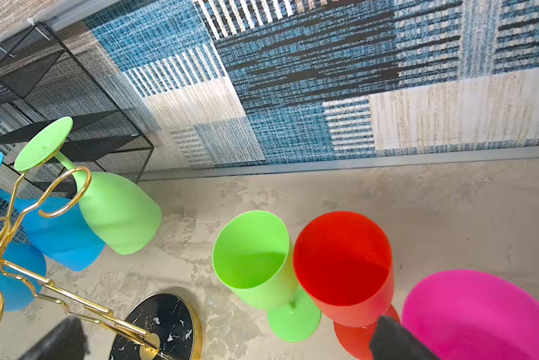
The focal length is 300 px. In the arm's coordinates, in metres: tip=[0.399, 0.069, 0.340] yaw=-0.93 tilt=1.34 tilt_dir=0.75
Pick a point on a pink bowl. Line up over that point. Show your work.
Pink bowl: at (482, 324)
Where the gripper would land: below the image
Offset right in the image ≈ 0.122 m
Offset up in the image ≈ 0.059 m
Image right, in the arm's axes = (cos(yaw), sin(yaw)) = (cos(-0.93), sin(-0.93)) = (0.598, -0.802)
Image up, in the arm's axes = (-sin(yaw), cos(yaw)) = (0.802, 0.598)
Move = offset right × image right + offset up × image up = 0.122 × (0.598, -0.802) + 0.059 × (0.802, 0.598) = (0.120, -0.063) m
Target = tip + move = (0.399, 0.069) + (0.120, -0.063) = (0.519, 0.006) m
Distance to move = √(0.120² + (-0.063)²) = 0.136 m
Lined up before the move (within 0.02 m)? 0.136 ≥ 0.02, so no
